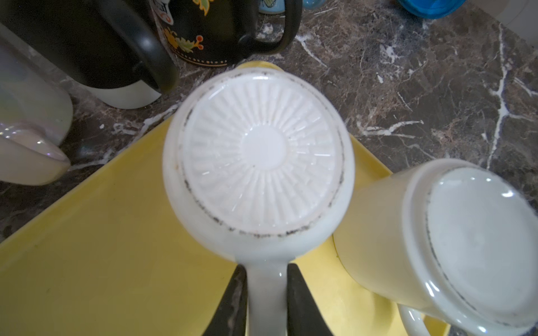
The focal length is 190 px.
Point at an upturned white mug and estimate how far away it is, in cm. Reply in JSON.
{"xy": [261, 151], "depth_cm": 8.2}
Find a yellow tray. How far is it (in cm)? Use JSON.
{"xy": [110, 232], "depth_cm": 14.2}
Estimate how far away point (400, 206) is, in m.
0.100
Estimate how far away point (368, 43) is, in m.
0.244
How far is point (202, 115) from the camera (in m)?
0.082
